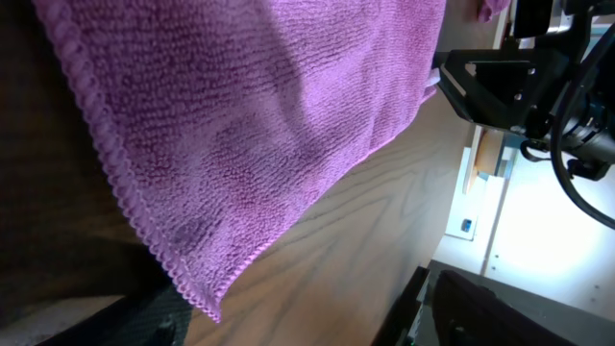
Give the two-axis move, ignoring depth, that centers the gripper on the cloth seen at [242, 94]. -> Left 0.019 m / up 0.052 m
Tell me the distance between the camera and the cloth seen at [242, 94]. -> About 0.093 m
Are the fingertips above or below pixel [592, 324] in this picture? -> Above
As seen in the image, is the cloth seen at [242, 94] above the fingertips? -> Yes
